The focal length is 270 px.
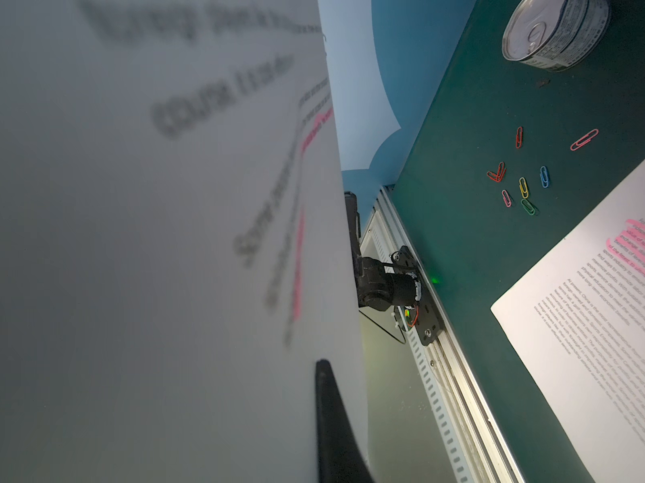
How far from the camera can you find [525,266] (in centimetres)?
37.6

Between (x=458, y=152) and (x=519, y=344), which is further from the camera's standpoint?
(x=458, y=152)

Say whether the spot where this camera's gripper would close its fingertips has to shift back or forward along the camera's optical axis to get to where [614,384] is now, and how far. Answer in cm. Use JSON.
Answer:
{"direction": "forward", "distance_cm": 18.4}

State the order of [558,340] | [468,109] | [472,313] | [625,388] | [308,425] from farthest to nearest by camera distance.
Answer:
1. [468,109]
2. [472,313]
3. [558,340]
4. [625,388]
5. [308,425]

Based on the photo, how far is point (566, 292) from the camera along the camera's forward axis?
325mm

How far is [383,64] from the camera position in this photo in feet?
1.897

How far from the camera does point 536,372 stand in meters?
0.351

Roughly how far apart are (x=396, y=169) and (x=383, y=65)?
0.259 m

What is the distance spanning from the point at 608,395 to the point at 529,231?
174 mm

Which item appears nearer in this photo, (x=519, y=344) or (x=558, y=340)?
(x=558, y=340)

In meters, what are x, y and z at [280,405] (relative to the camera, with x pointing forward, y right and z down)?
(0.069, -0.011, 0.038)

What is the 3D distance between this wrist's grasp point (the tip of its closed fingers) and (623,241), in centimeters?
35.1

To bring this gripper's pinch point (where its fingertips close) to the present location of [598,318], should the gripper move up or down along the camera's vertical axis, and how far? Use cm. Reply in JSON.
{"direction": "down", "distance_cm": 2.8}

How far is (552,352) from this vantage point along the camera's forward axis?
1.099ft

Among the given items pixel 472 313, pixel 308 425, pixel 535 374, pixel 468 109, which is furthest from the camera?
pixel 468 109

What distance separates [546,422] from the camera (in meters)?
0.341

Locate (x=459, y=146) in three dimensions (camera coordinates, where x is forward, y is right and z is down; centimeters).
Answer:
(51.4, 25.5, -16.6)

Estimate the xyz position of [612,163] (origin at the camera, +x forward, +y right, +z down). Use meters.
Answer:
(0.292, 0.298, -0.075)

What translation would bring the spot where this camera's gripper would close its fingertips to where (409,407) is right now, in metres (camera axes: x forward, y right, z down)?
(0.499, 0.184, 0.276)

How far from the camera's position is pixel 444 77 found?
575mm

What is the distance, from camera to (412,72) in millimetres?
589

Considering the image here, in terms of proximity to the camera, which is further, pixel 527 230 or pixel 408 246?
pixel 408 246

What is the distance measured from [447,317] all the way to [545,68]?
376mm

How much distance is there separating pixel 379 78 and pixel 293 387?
0.657 meters

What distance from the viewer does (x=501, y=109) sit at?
0.427m

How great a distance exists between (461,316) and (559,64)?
35.2 centimetres

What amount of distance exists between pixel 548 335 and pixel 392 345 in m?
0.381
